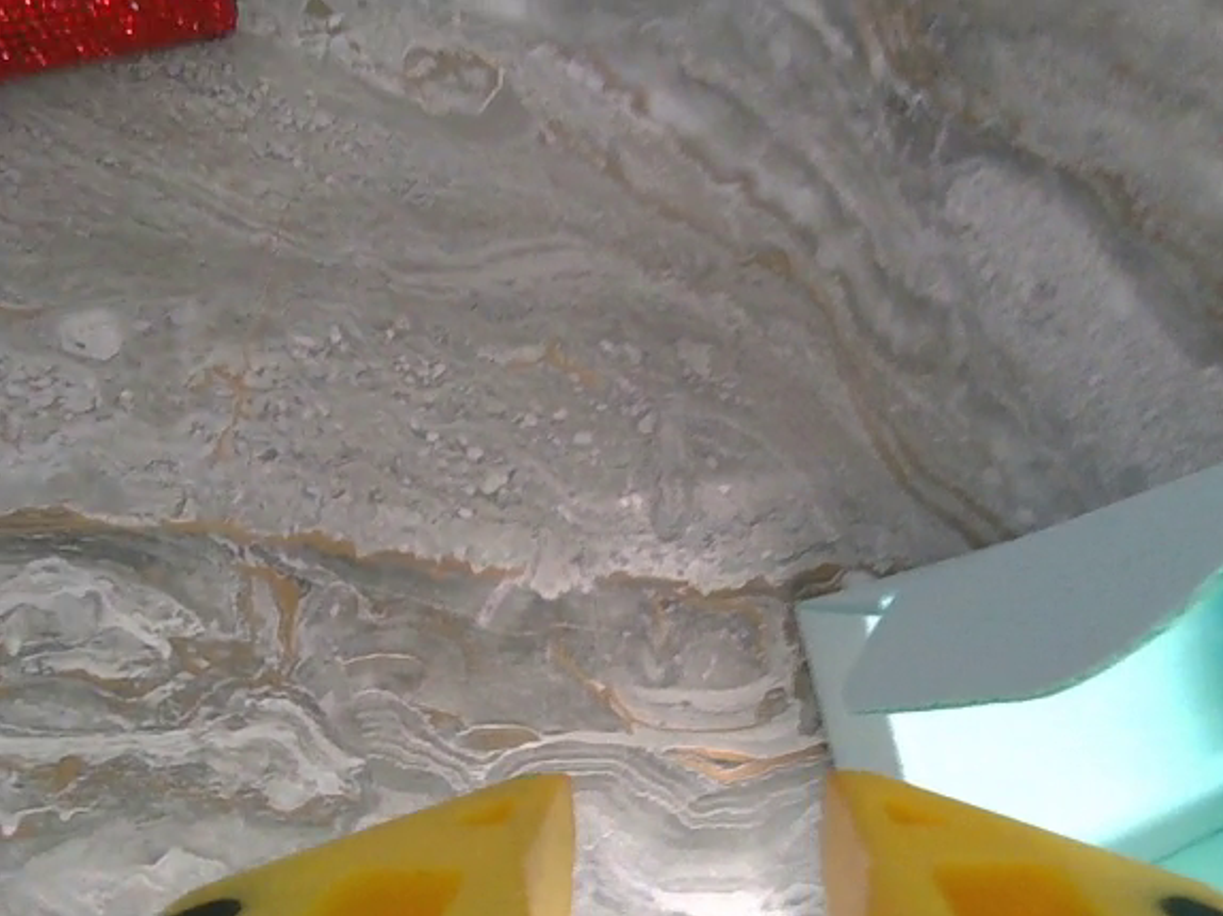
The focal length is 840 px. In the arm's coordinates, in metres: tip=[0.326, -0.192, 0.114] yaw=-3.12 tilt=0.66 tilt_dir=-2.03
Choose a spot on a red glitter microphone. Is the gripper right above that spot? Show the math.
Red glitter microphone: pixel (41, 33)
Spot straight below the gripper: (547, 719)
Gap right in the image ≈ -0.096 m
Gap up in the image ≈ 0.125 m
Image right, in the arm's axes = (cos(yaw), sin(yaw)) = (cos(-3.12), sin(-3.12)) = (-1.000, -0.022)
Image up, in the arm's axes = (-sin(yaw), cos(yaw)) = (0.022, -1.000)
Move = gap right × image right + gap up × image up = -0.096 × (-1.000, -0.022) + 0.125 × (0.022, -1.000) = (0.099, -0.123) m
New position = tip + move = (0.326, -0.192) + (0.099, -0.123) = (0.425, -0.315) m
Length of the move = √(0.099² + (-0.123)²) = 0.158 m
Lined up (within 0.02 m)? 0.158 ≥ 0.02, so no
